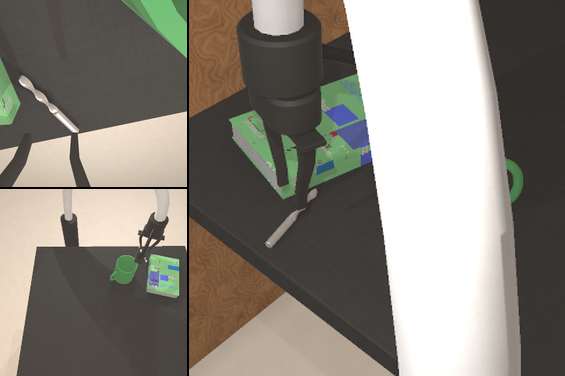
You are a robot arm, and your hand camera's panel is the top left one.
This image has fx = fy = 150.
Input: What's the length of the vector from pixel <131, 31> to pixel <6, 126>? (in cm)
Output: ~17.2 centimetres
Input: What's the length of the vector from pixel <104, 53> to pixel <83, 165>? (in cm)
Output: ~185.4 centimetres
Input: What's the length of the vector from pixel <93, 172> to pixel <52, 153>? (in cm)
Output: ~65.7 centimetres
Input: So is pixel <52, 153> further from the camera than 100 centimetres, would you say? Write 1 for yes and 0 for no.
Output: 1
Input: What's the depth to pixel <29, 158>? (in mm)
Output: ~1600 millimetres
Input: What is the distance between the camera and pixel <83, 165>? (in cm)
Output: ~176.3 centimetres
